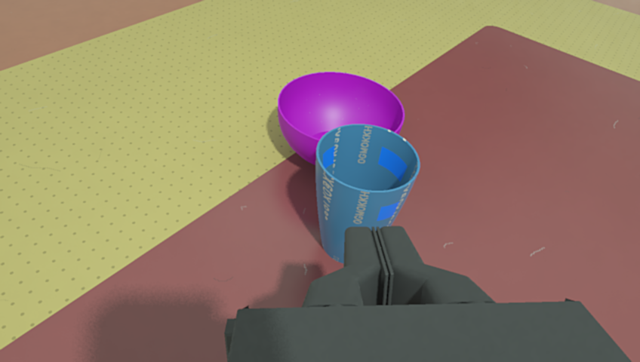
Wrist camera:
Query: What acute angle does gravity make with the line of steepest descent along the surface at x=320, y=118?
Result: 47 degrees
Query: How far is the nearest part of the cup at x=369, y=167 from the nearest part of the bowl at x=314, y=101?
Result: 18 mm
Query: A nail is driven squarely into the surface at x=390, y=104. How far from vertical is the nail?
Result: 85 degrees
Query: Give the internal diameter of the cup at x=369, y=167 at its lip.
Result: 51 mm
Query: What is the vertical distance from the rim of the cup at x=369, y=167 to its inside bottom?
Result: 68 mm
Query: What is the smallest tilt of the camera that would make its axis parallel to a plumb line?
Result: 47 degrees
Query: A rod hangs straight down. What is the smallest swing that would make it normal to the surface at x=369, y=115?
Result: 56 degrees
